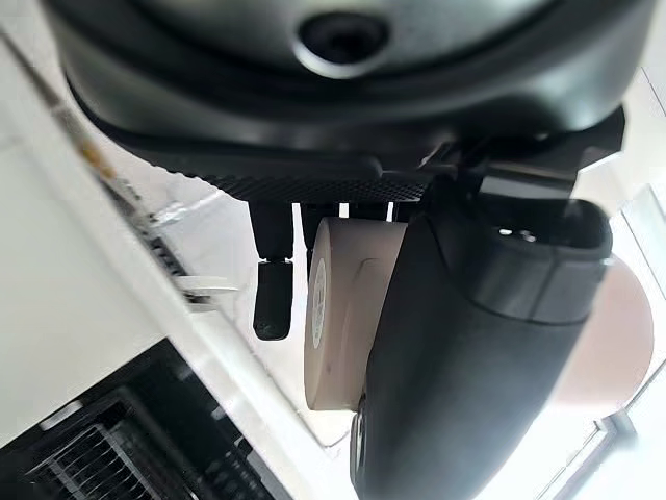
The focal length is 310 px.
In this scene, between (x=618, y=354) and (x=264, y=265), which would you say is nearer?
(x=618, y=354)

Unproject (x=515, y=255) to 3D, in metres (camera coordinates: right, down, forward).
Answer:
(0.026, -0.001, 0.049)

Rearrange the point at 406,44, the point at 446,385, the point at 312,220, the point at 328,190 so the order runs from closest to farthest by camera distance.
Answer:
the point at 406,44 → the point at 446,385 → the point at 328,190 → the point at 312,220

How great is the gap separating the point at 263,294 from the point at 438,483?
10.3 cm

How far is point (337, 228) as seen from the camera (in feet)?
0.344

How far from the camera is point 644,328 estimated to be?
0.345 feet

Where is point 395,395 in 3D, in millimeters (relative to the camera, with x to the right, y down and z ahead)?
(11, 30, 71)

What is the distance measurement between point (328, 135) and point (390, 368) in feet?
0.169

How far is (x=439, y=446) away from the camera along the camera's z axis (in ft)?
0.228

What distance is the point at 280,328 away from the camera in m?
0.149

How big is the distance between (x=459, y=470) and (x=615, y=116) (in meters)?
0.077

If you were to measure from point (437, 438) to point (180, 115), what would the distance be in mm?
79

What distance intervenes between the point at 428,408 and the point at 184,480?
0.660 meters

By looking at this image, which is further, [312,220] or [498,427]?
[312,220]

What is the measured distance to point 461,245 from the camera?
53 millimetres

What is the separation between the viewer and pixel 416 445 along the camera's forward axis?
0.071 meters

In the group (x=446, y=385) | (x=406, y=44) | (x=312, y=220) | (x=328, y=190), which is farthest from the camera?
(x=312, y=220)

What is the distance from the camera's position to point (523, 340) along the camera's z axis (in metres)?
0.056

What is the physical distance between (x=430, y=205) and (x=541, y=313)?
0.089 ft

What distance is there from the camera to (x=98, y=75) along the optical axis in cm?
4.7

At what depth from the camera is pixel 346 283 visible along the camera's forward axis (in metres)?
0.095

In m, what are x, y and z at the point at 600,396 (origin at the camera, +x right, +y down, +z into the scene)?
(0.084, 0.044, 0.104)
